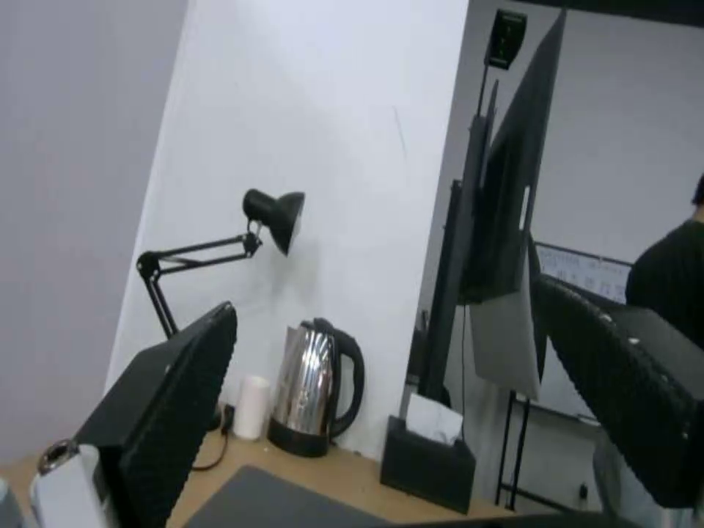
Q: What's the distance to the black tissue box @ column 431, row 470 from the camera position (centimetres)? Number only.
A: 78.3
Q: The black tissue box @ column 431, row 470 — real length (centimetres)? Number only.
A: 19.6
